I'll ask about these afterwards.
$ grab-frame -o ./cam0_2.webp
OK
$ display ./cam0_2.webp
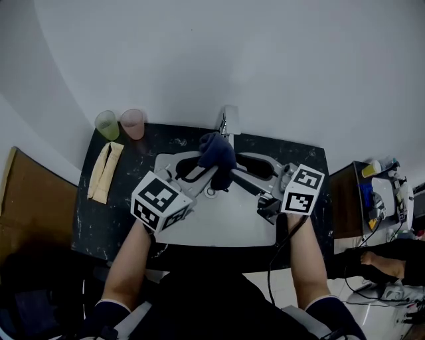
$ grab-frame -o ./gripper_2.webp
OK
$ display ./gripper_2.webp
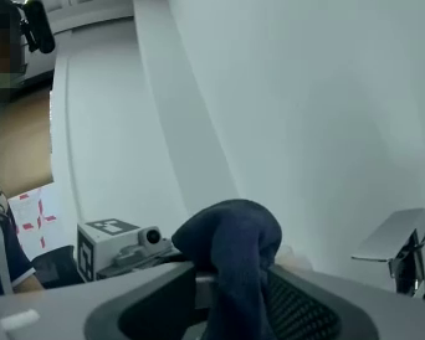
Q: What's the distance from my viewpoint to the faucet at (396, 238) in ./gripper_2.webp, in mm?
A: 110
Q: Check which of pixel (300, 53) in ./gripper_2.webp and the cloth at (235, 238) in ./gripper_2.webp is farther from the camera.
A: pixel (300, 53) in ./gripper_2.webp
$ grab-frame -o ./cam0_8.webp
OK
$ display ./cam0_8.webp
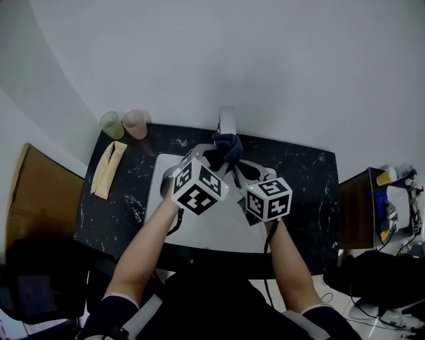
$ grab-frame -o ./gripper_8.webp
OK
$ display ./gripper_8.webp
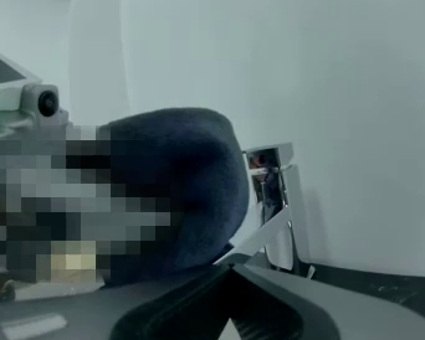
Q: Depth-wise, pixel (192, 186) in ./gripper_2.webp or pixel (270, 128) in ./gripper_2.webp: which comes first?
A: pixel (270, 128) in ./gripper_2.webp
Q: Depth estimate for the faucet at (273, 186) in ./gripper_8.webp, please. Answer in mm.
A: 175
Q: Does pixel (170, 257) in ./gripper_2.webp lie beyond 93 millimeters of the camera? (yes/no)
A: yes
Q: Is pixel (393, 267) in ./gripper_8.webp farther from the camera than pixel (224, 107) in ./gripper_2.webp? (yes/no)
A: no
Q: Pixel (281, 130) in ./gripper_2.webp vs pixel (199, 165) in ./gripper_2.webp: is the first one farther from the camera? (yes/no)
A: no
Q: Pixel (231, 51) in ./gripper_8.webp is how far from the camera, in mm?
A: 274
